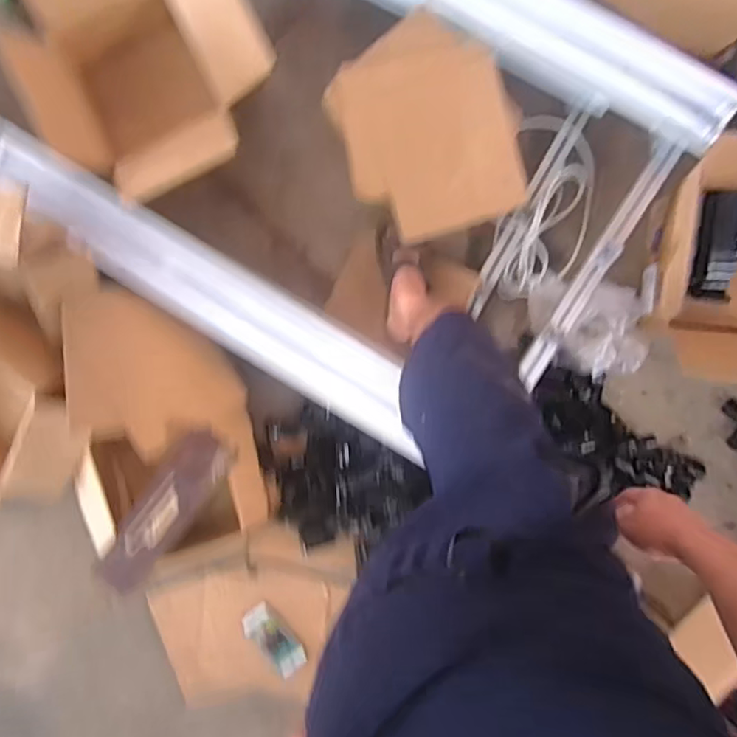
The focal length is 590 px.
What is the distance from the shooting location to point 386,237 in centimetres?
127.3

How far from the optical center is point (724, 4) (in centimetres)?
123.6

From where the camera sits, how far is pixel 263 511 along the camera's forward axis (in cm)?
134.6

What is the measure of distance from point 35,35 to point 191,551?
3.948ft

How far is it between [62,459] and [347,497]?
0.656 meters

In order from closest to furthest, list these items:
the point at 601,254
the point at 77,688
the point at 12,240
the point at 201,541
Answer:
the point at 12,240 → the point at 601,254 → the point at 201,541 → the point at 77,688

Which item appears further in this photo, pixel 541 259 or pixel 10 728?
pixel 10 728

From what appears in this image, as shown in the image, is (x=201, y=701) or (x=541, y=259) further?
(x=201, y=701)

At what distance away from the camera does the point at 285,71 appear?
4.467ft

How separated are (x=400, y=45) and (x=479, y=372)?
80.0 centimetres

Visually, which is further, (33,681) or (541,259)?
(33,681)

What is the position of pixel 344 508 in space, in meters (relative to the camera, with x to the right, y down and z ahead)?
(-0.057, 0.314, 1.299)

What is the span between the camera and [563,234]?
1328 millimetres

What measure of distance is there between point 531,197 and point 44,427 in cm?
113.7

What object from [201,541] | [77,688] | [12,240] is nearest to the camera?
[12,240]

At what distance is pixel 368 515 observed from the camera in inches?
50.57

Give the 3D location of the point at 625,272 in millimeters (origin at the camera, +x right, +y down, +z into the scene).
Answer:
(573, -211, 1387)

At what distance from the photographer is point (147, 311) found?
119.8 cm

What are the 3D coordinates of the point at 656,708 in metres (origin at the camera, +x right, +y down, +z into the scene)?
(0.168, 0.200, 0.348)

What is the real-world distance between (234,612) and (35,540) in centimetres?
53.4

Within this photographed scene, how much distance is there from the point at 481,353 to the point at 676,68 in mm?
798

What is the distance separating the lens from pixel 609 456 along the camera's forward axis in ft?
4.126

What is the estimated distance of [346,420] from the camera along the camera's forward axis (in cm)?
128.1
